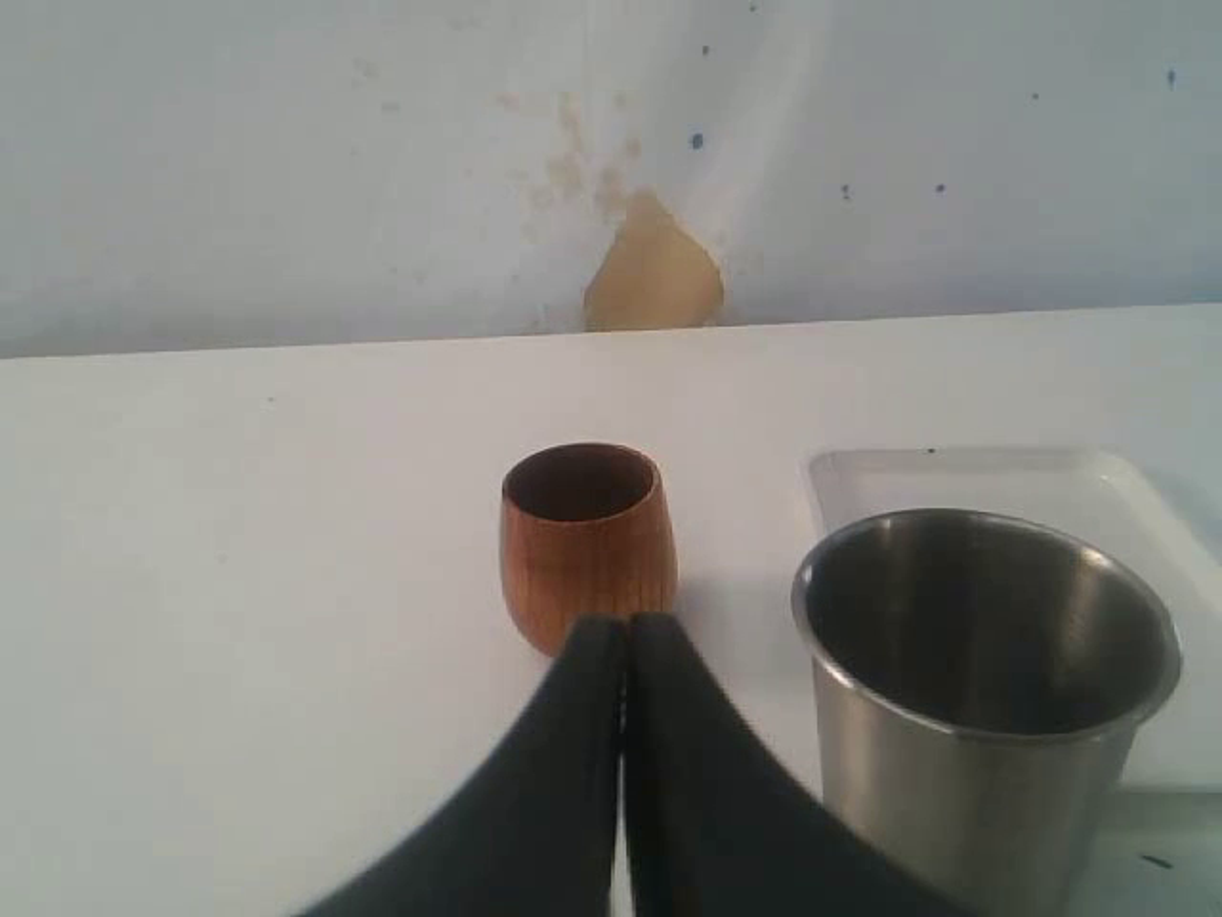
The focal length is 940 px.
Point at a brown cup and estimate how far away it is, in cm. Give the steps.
Position in the image: (587, 543)
Edges: (501, 561), (669, 526)
Apparent size = sqrt((669 - 501)^2 + (561 - 526)^2) = 172 px
True size ≈ 6.9 cm
Distance = focal length * true size / apparent size = 940 * 6.9 / 172 = 37.7 cm
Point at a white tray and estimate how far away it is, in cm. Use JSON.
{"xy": [1089, 495], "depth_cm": 49.8}
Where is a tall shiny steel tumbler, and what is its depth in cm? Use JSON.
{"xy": [995, 660], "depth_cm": 31.9}
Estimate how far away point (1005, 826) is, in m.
0.25
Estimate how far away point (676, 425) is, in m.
0.58
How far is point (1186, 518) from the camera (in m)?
0.48
